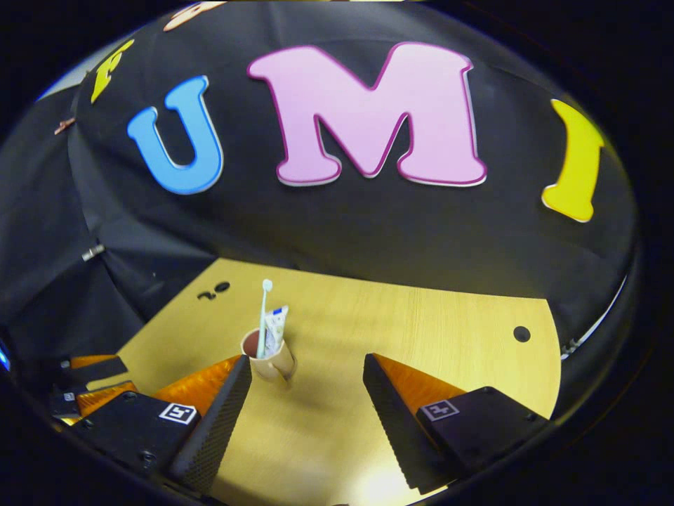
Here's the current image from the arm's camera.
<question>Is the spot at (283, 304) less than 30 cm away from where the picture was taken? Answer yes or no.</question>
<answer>No</answer>
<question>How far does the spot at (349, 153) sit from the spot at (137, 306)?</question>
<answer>106.9 cm</answer>
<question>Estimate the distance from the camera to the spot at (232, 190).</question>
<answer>44.0 cm</answer>
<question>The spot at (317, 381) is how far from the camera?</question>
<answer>36.0 cm</answer>
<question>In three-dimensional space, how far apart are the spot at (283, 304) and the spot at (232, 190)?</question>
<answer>34.4 cm</answer>
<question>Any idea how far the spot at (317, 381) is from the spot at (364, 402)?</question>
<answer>10.2 cm</answer>
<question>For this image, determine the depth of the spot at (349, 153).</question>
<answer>33.6 cm</answer>
